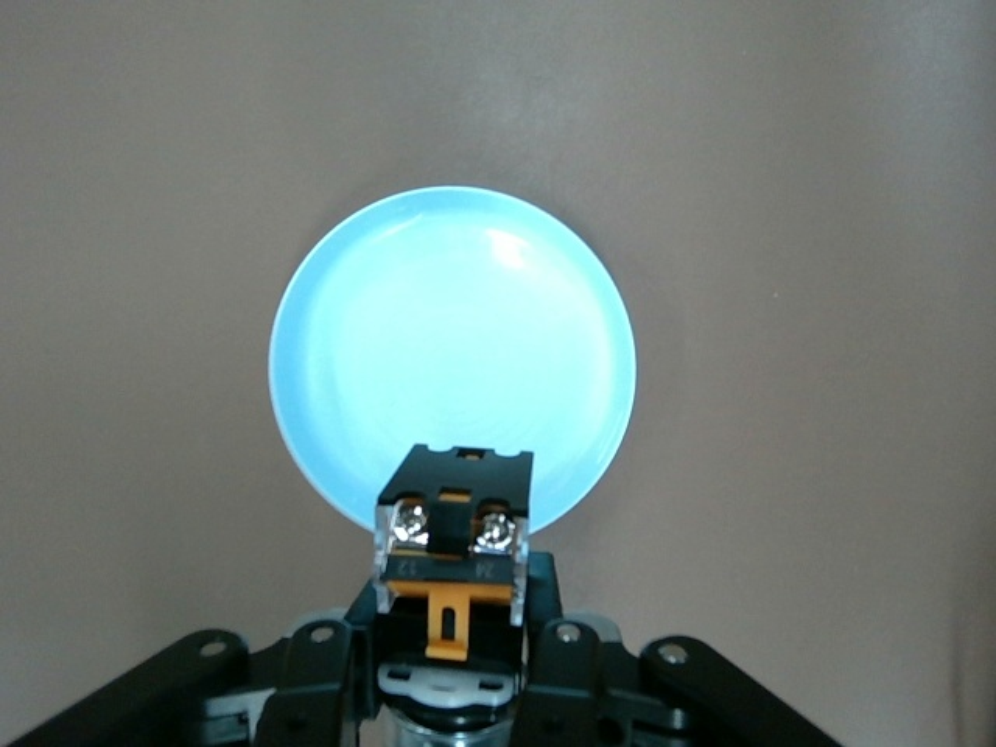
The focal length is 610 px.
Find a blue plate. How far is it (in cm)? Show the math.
Position in the image: (453, 335)
Opposite edges: (270, 357), (635, 360)
Size in the image = √((635 - 270)² + (360 - 357)²) = 365 px
Real size ≈ 18.5 cm
Distance = focal length · real size / size in the image = 610 · 18.5 / 365 = 30.9 cm
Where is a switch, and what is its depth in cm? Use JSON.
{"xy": [456, 547], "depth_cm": 12.2}
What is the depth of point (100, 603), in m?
0.34
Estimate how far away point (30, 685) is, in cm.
34.7
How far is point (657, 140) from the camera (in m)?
0.31
